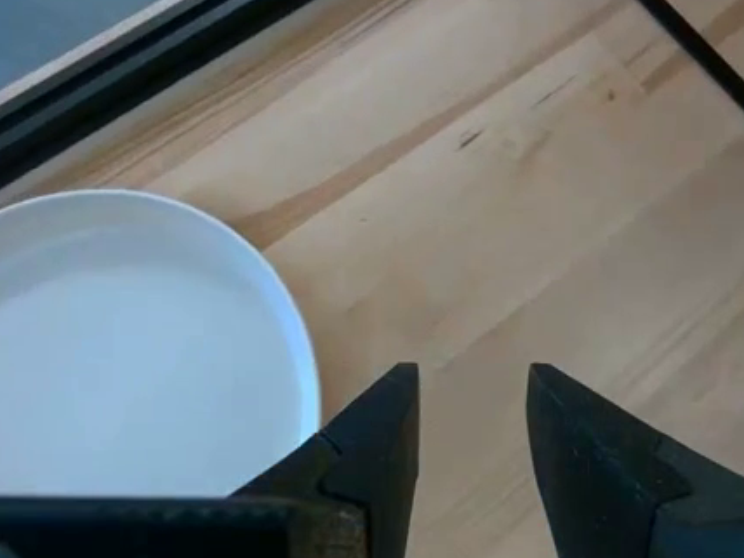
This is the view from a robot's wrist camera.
The white plate located at (80, 374) is located 7.8 in from the end effector's fingertips.
